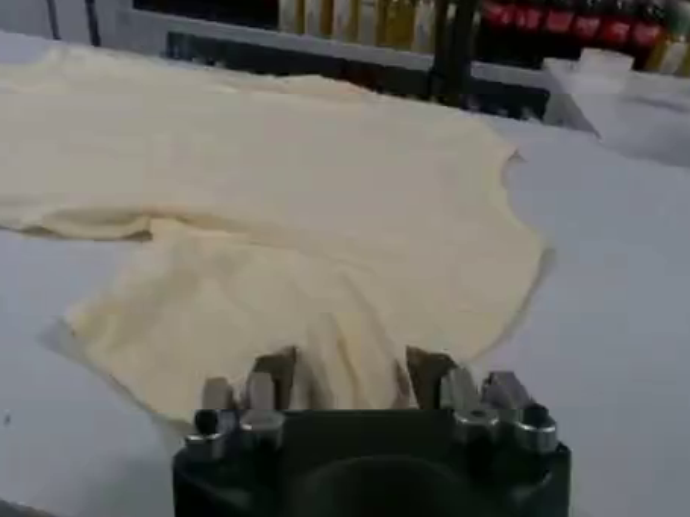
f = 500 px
Please tell me the depth of the shirt located at (x=246, y=170) as seen from the camera. Measure in inches. Roughly is fine.
Answer: 15
How much extra depth does the surface at (x=122, y=12) have over the surface at (x=46, y=217)? Measure in inches. Roughly is fine.
Answer: 43
From where this photo was taken, how far away is the surface at (x=172, y=184)? Measure in inches. Roughly is fine.
Answer: 13
I'm wondering how far the shirt located at (x=246, y=170) is from the surface at (x=46, y=217). Measure in inches. Roughly is fine.
Answer: 5
How far does the surface at (x=172, y=184) sit from the surface at (x=185, y=156)? Measure in inches. Roughly is fine.
Answer: 2
From the camera's point of view, which is nearer: the surface at (x=128, y=293) or the surface at (x=536, y=238)?
Answer: surface at (x=128, y=293)
